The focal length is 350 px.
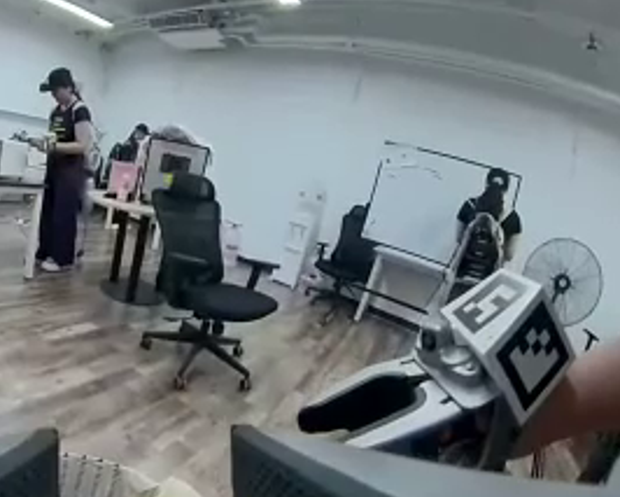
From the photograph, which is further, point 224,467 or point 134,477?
point 224,467

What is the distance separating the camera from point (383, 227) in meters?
3.383

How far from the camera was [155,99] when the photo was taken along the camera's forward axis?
4.872 metres

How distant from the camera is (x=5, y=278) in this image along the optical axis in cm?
182.2

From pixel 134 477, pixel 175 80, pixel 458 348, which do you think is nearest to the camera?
pixel 458 348

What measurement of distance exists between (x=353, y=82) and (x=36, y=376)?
4.319 meters

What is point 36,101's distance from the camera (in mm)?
4071

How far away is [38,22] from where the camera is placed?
3.686 metres

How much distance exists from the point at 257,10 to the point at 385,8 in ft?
4.789

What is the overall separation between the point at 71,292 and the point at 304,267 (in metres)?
2.716

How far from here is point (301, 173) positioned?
437.3 centimetres

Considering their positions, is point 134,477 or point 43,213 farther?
point 43,213

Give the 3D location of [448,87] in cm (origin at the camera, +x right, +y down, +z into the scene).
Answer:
(160.3, -169.9, 397.5)

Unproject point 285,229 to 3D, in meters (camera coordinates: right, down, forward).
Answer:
(-0.286, -0.226, 4.412)

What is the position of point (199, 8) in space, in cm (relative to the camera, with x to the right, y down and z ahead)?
(-101.4, -279.0, 353.8)

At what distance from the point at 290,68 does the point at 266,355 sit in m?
3.624

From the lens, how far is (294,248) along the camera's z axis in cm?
422.3

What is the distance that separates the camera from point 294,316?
3293mm

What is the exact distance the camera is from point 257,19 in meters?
3.941

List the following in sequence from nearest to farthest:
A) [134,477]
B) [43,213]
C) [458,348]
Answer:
[458,348]
[134,477]
[43,213]

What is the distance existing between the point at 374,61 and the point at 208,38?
205.4 centimetres

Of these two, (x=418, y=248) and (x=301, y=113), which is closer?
(x=418, y=248)

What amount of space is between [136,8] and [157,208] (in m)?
4.271
